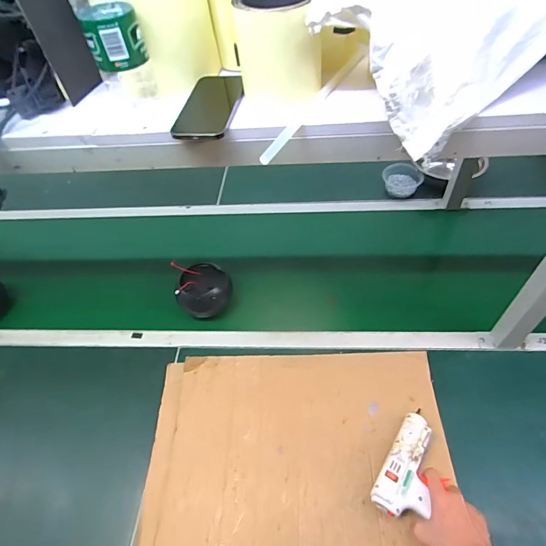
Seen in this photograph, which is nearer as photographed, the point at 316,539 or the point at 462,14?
the point at 462,14

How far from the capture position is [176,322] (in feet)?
4.503

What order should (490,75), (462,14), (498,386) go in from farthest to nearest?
(498,386) → (490,75) → (462,14)

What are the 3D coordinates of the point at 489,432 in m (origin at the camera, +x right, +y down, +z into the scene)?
(0.395, 0.291, 0.668)

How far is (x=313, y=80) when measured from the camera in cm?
47.5

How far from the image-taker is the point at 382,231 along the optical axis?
1.225 meters

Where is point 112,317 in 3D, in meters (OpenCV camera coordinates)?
(-0.549, 0.151, 1.269)

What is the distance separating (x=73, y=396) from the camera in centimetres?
80.3

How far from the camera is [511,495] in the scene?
60.6 cm

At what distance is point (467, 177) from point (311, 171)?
1.616 feet

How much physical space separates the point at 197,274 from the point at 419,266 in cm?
72.5

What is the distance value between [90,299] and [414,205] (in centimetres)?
106.7

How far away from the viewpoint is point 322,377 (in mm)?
739

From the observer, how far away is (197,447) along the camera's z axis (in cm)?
68.9

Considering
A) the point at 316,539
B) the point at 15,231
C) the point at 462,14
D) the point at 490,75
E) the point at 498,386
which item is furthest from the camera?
the point at 15,231

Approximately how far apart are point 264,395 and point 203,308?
0.235m

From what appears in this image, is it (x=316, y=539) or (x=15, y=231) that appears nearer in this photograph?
(x=316, y=539)

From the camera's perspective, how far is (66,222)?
5.244 feet

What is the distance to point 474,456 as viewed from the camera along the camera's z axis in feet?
2.135

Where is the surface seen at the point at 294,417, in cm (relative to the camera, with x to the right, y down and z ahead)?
(4.2, 27.7, 70.7)

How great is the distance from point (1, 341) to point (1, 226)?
0.899m

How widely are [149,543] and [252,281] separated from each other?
2.676 feet

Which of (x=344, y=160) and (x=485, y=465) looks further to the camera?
(x=485, y=465)
